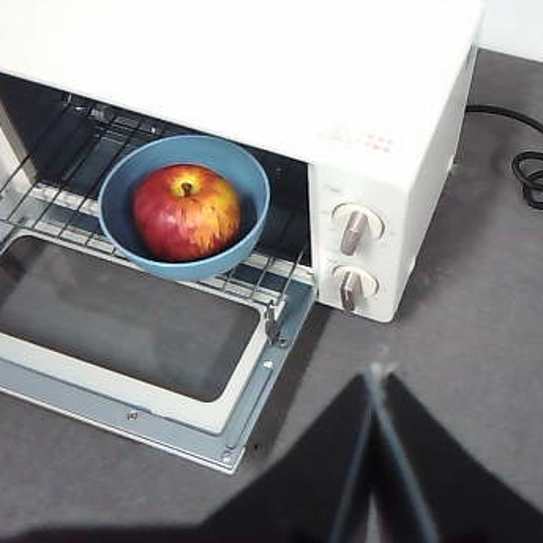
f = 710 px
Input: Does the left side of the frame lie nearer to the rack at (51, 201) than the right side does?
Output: yes
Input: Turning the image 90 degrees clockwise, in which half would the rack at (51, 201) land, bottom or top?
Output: top
